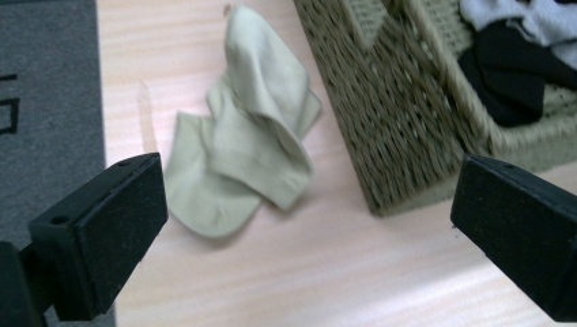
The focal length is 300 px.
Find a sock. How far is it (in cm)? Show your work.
Position in the image: (252, 149)
Endpoints: (204, 235), (288, 49)
Apparent size = sqrt((288 - 204)^2 + (235 - 49)^2) = 204 px
True size ≈ 15.1 cm
Distance from the camera = focal length * true size / apparent size = 300 * 15.1 / 204 = 22.2 cm
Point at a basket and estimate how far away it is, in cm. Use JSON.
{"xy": [380, 116], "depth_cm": 17.9}
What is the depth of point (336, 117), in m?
0.242
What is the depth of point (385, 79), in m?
0.164
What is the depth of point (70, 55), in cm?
96.7
